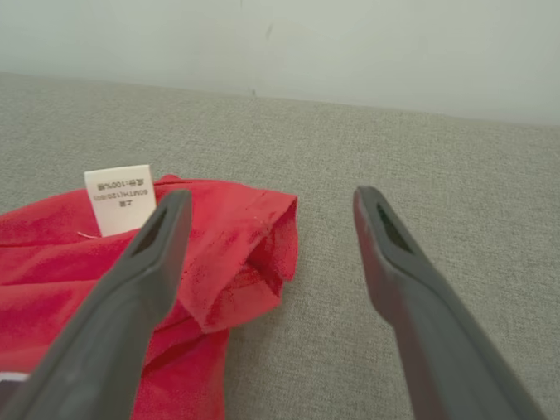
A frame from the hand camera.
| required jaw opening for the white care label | 2.5 centimeters |
